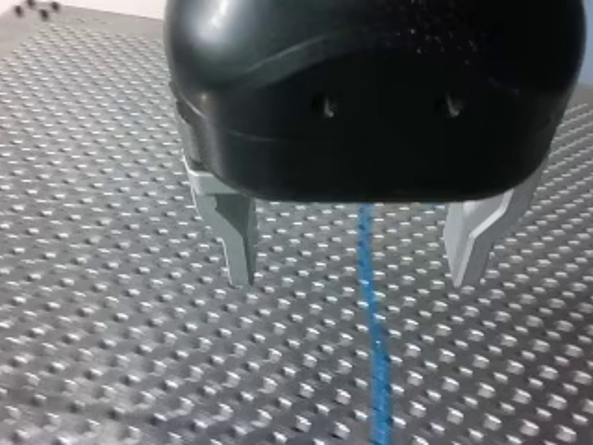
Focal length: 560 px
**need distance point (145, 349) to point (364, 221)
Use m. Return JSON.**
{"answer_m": 0.189}

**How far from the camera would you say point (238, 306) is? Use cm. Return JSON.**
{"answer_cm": 34.6}

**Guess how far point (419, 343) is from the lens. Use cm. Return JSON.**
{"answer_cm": 33.6}

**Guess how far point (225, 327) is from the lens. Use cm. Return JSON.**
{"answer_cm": 33.2}

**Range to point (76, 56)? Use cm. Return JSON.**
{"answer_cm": 60.0}

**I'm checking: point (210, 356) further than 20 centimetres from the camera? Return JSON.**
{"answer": true}

